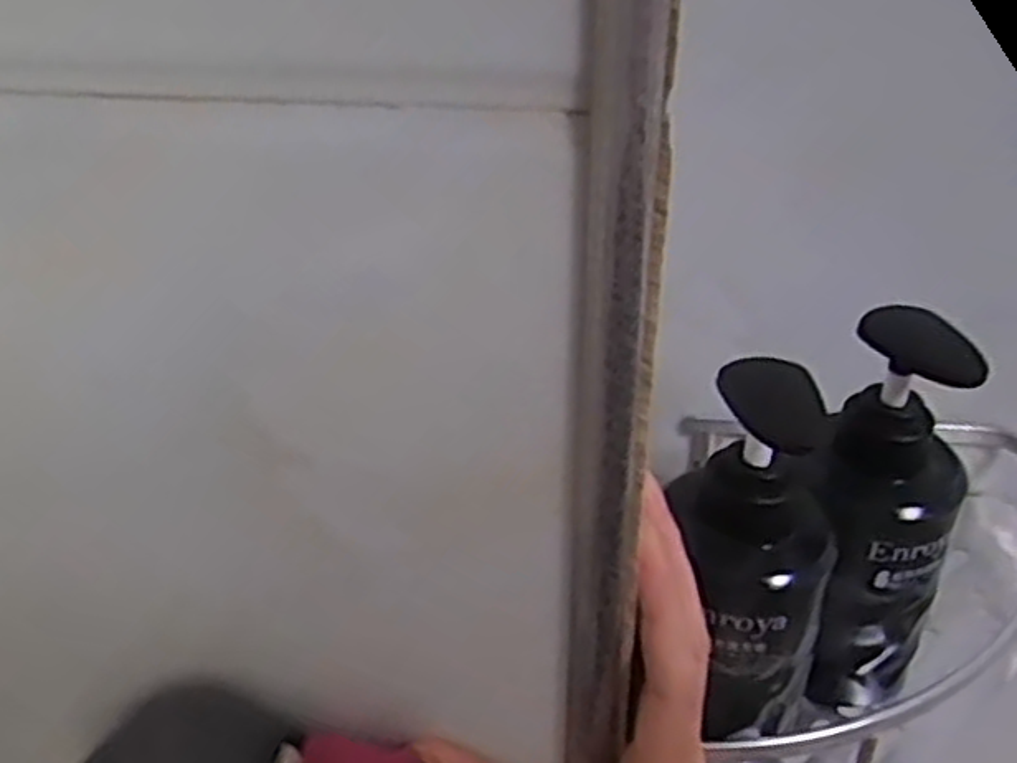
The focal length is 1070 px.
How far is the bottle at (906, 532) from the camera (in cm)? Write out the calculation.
Endpoints: (942, 316), (825, 708)
True span ~ 16.8 cm
Span in pixels = sqrt((942 - 825)**2 + (708 - 316)**2) = 409 px
Distance from the camera = focal length * true span / span in pixels = 1070 * 16.8 / 409 = 44.0 cm
